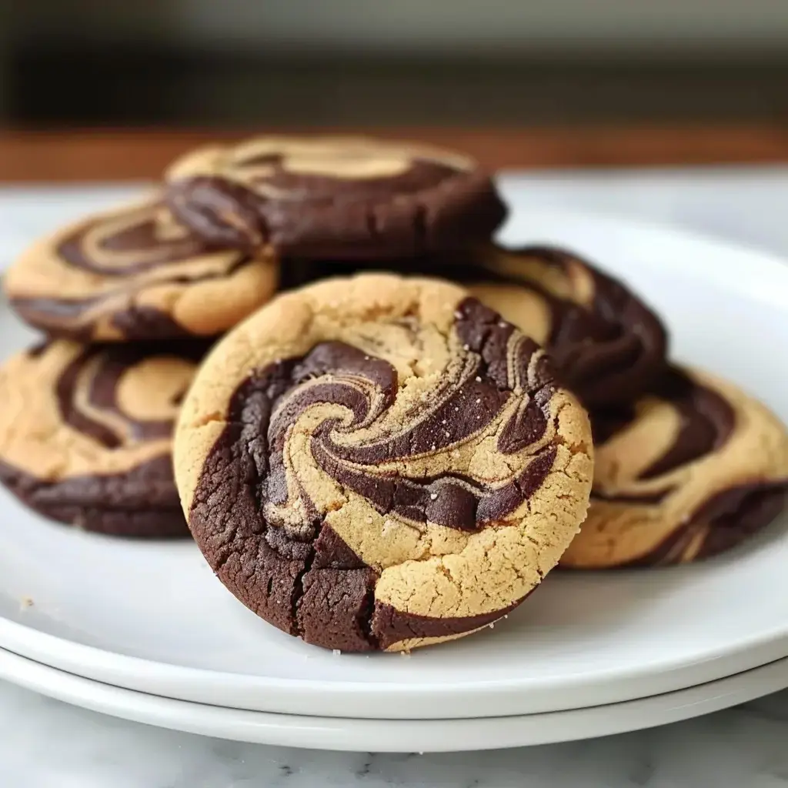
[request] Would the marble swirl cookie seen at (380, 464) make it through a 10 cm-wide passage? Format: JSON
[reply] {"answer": true}
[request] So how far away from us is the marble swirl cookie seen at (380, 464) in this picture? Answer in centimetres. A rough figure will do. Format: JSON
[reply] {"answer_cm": 31}
